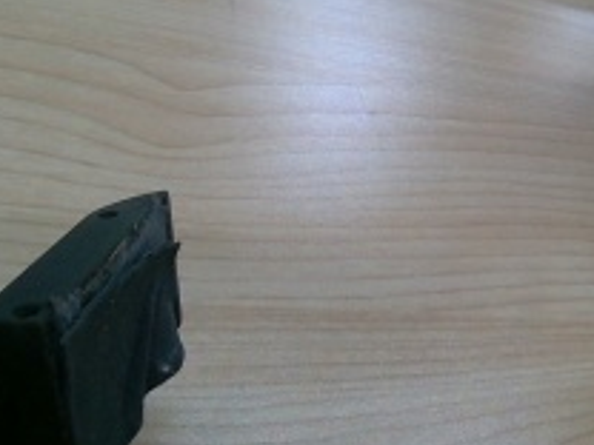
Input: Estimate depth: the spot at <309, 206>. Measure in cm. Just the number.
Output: 15.7
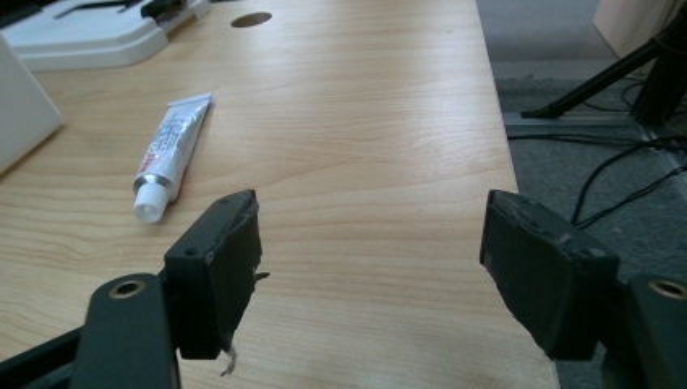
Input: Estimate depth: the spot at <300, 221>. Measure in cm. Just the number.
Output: 17.1
